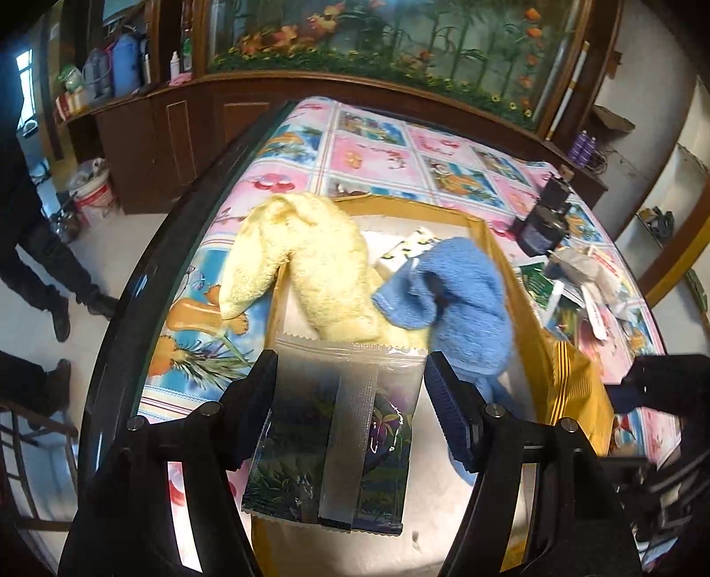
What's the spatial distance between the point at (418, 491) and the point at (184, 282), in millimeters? 224
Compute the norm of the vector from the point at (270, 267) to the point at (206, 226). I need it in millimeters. 118
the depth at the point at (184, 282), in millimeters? 190
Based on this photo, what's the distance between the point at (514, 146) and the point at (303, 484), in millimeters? 1602
